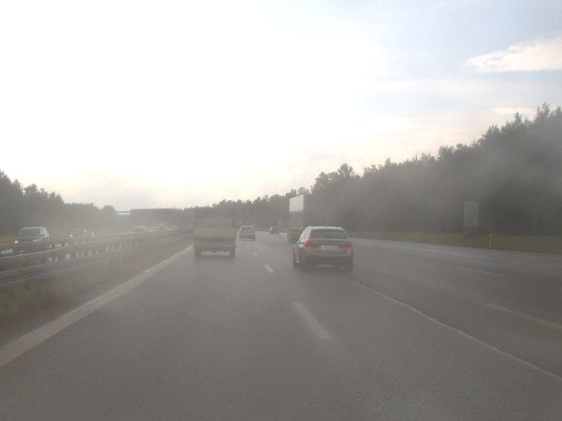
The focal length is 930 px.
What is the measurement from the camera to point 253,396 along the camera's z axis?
26.9ft

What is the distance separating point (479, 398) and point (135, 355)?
4239mm

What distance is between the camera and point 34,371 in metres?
9.42

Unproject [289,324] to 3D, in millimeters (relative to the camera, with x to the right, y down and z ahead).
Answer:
(128, 1667, 14280)

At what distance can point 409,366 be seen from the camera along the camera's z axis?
10013 millimetres

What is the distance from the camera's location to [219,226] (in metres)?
44.3

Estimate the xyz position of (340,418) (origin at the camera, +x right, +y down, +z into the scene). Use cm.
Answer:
(46, 154, 723)

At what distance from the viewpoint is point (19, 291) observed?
16.3 m

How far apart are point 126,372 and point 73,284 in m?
11.5

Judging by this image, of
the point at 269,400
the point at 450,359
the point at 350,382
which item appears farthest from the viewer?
the point at 450,359

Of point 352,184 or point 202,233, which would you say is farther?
point 352,184

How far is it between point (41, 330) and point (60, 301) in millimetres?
5153

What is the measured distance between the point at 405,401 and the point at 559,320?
7.99 metres

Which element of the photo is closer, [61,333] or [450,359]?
[450,359]

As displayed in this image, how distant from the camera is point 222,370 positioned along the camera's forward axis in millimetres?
9566

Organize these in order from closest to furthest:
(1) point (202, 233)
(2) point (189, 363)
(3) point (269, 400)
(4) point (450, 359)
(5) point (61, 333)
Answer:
(3) point (269, 400) → (2) point (189, 363) → (4) point (450, 359) → (5) point (61, 333) → (1) point (202, 233)

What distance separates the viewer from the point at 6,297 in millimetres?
14813

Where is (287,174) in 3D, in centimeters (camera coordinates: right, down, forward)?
(54, -279, 7568)

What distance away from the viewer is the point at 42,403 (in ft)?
25.2

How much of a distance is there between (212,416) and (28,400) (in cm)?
173

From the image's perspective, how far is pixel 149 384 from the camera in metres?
8.70

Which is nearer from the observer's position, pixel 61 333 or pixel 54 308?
pixel 61 333

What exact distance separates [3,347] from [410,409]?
5431mm
